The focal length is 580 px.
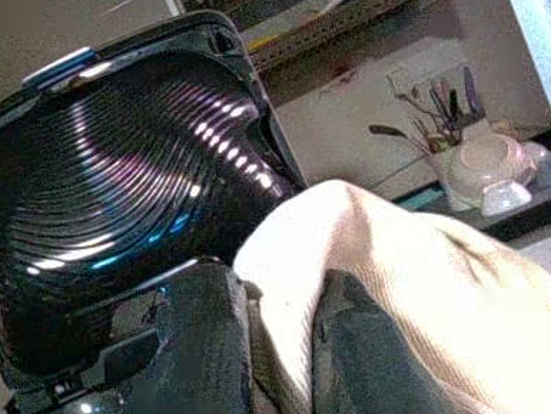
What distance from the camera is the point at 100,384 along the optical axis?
70.7cm

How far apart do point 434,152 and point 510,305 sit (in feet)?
4.497

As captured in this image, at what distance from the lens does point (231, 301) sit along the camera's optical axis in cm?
7.8

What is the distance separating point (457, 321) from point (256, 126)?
1.990ft

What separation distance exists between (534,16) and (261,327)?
0.280 m

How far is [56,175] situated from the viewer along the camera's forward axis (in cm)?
70.3

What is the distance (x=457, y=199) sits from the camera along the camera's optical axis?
126.0 cm

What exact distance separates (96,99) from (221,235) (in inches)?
8.87

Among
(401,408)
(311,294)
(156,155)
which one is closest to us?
(401,408)

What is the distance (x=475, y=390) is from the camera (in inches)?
3.65

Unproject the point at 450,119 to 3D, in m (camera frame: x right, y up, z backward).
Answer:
(0.414, 0.207, -1.439)

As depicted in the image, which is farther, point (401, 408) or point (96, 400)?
point (96, 400)

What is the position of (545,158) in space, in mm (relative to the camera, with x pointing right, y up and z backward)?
(569, 101, -1283)

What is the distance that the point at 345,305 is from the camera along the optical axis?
0.268 ft

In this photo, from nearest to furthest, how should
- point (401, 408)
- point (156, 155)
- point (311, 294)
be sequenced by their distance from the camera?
point (401, 408) → point (311, 294) → point (156, 155)

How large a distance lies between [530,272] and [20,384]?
2.462ft

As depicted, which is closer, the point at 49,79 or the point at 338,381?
the point at 338,381

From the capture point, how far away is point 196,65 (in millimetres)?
698

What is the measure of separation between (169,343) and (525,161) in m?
1.268

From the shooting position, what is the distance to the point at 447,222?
0.136 meters

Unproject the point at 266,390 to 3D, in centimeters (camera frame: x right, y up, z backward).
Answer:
(-0.1, -2.6, -8.1)

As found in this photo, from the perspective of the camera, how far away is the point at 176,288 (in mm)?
80

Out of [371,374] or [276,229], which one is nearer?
[371,374]
